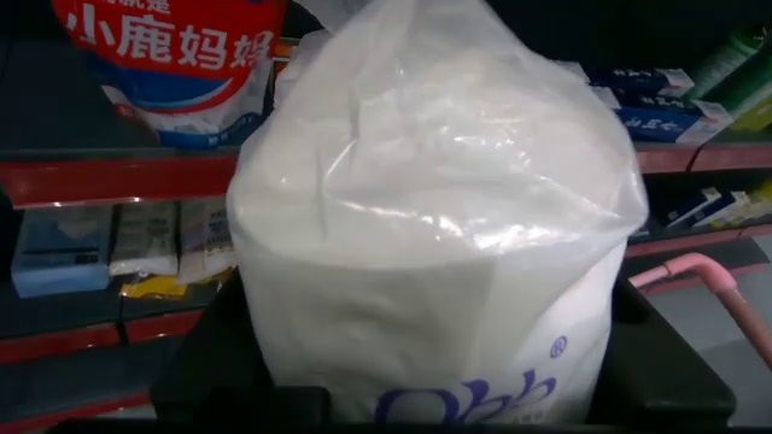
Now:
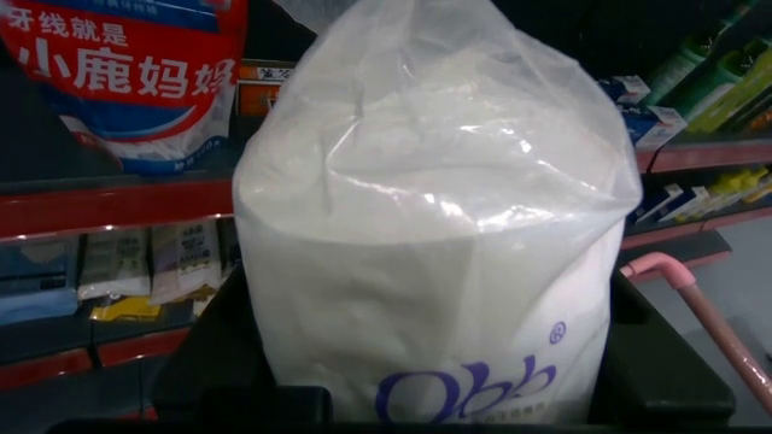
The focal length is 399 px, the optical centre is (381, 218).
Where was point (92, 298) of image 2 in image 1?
[122, 274]
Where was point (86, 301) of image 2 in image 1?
[116, 278]
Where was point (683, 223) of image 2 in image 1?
[719, 230]
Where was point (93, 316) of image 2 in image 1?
[123, 292]
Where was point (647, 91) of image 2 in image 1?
[691, 84]
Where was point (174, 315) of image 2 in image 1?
[199, 295]
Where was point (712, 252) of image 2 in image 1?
[750, 263]
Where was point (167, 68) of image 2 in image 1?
[207, 37]
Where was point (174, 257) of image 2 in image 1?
[201, 239]
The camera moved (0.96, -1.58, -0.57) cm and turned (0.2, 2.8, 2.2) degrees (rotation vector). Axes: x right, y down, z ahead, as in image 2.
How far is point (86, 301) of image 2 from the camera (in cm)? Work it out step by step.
Same point in image 1: (116, 278)
Lens distortion: small
Without the rotation = (116, 278) rotated by (-0.2, -2.8, -2.2) degrees = (89, 292)
Parallax in y = 292 - 301 = -9 px, too small to triangulate
Estimated depth ≈ 65.3 cm
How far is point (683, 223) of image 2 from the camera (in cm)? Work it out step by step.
Same point in image 1: (719, 230)
Lens distortion: small
Without the rotation = (719, 230) rotated by (-0.2, -2.8, -2.2) degrees = (687, 219)
Parallax in x = 687 - 683 = 4 px, too small to triangulate
Estimated depth ≈ 125.8 cm
